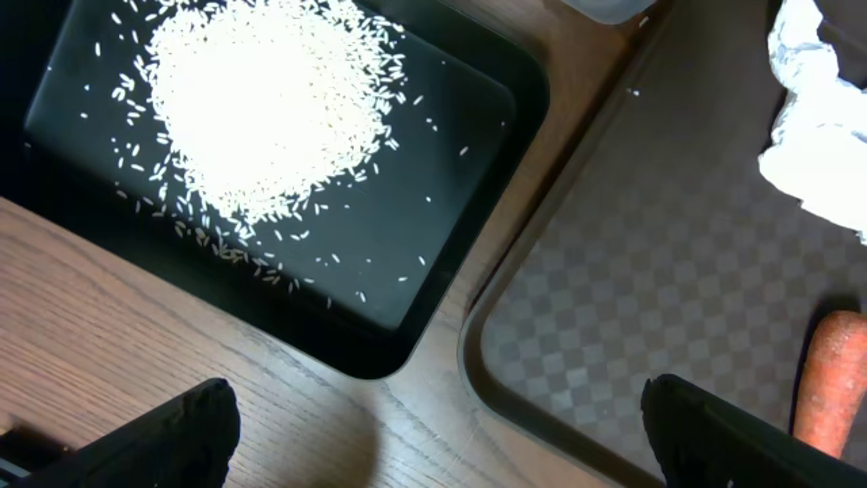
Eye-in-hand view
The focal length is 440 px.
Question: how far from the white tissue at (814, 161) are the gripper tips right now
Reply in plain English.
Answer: The gap from the gripper tips to the white tissue at (814, 161) is around 270 mm.

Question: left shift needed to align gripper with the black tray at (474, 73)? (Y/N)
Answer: N

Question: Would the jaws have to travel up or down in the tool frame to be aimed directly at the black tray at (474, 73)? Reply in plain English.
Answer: In the gripper's frame, pointing straight at the black tray at (474, 73) requires the gripper to move up.

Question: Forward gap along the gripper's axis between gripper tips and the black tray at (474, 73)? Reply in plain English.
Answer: To be level with the black tray at (474, 73), the gripper must still advance 193 mm.

